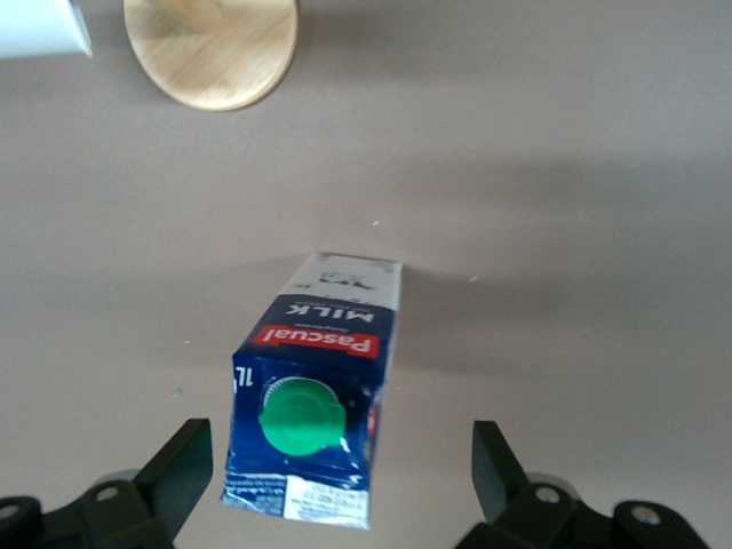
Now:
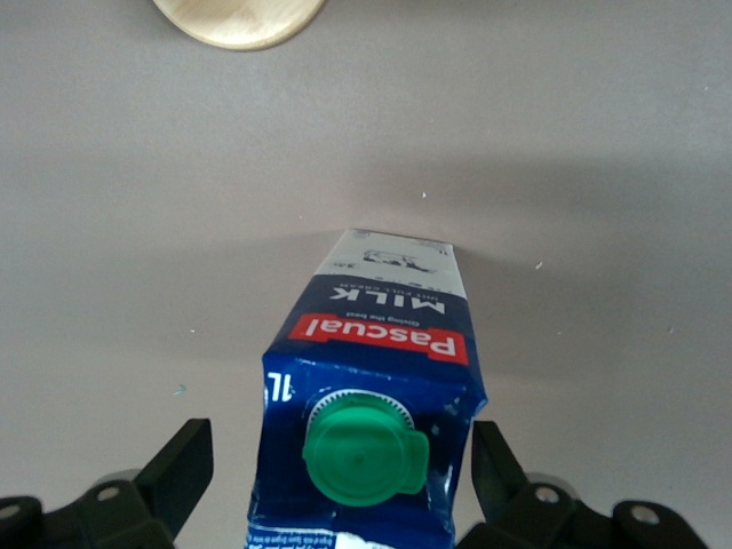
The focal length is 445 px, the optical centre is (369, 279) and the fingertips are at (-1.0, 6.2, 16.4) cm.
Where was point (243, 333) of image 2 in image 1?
[230, 341]
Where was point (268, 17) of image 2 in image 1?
[241, 86]
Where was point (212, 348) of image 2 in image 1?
[204, 355]
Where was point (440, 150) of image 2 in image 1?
[387, 186]
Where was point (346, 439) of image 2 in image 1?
[289, 410]
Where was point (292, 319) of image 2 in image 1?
[256, 329]
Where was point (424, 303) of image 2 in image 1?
[357, 315]
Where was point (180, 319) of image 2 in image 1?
[175, 332]
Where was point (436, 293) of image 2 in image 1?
[369, 306]
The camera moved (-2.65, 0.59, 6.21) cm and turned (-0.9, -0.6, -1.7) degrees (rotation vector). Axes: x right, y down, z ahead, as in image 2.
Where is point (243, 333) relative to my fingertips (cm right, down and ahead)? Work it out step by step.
Same point in image 1: (230, 341)
Lens distortion: small
Corrected for the turn = (230, 341) rotated by (0.9, 0.6, 1.7) degrees = (234, 330)
Parallax in x = 234 - 243 = -9 px, too small to triangulate
Depth by eye ~ 34.4 cm
Right of the camera = (x - centre x) * depth / focal length = (243 - 369) * 34.4 / 445 = -9.7 cm
Down from the camera = (y - centre y) * depth / focal length = (333 - 279) * 34.4 / 445 = 4.2 cm
From the fingertips = (right, down, depth) - fingertips = (-9.7, 4.2, 34.4) - (-1.0, 6.2, 16.4) = (-8.7, -2.0, 18.0) cm
If I closed now, would that point be between the fingertips? no
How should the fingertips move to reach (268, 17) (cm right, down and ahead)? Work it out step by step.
Same point in image 1: (241, 86)
Lens distortion: small
Corrected for the turn = (241, 86) rotated by (0.9, 0.6, 1.7) degrees = (251, 75)
Parallax in y = 75 - 17 = 58 px
Pixels from centre = 75 - 279 = -204 px
Depth = (focal length * move down - pixels from centre * move ahead) / parallax = (445 * 0.59 - (-204) * 6.21) / 58 = (262.55 - (-1266.84)) / 58 = 1529.39 / 58 = 26.4 cm
Right of the camera ~ -6.1 cm
Down from the camera ~ -15.7 cm
From the fingertips = (right, down, depth) - fingertips = (-6.1, -15.7, 26.4) - (-1.0, 6.2, 16.4) = (-5.1, -21.9, 10.0) cm
If I closed now, would that point be between the fingertips? no
